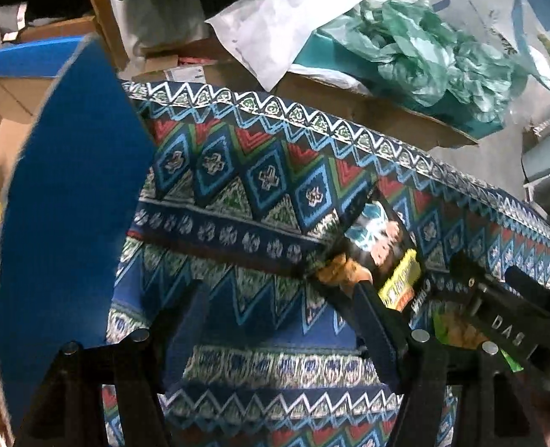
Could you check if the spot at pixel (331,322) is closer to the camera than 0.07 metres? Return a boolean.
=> false
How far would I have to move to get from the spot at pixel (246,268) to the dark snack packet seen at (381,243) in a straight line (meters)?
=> 0.085 metres
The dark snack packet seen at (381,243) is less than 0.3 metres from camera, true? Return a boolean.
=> true
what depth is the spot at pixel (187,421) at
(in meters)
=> 0.127 metres
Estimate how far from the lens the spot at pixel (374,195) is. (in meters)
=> 0.165 metres
